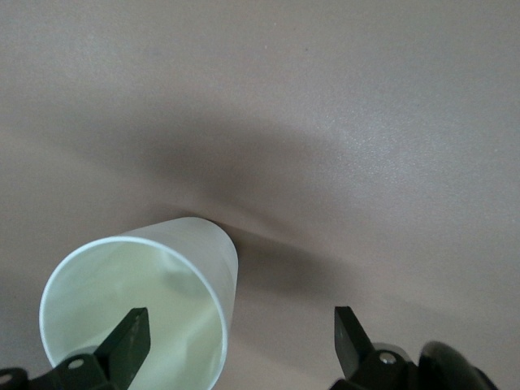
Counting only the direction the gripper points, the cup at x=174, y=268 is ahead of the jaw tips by 0.037 meters.
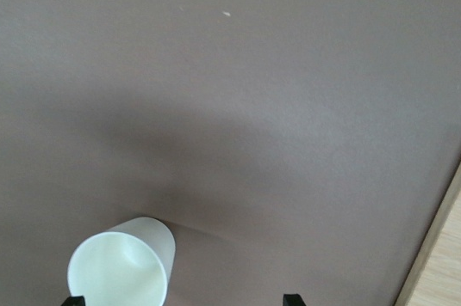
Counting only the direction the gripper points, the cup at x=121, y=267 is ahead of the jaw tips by 0.141 meters.
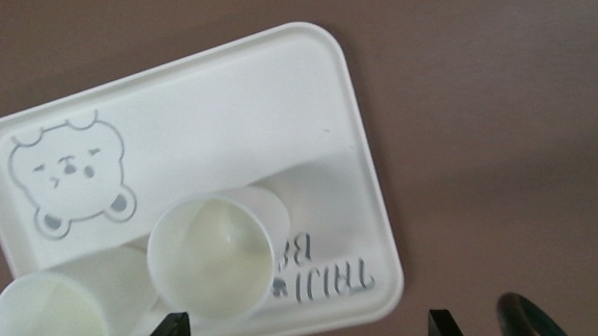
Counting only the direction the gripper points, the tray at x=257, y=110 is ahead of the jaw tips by 0.142 meters.
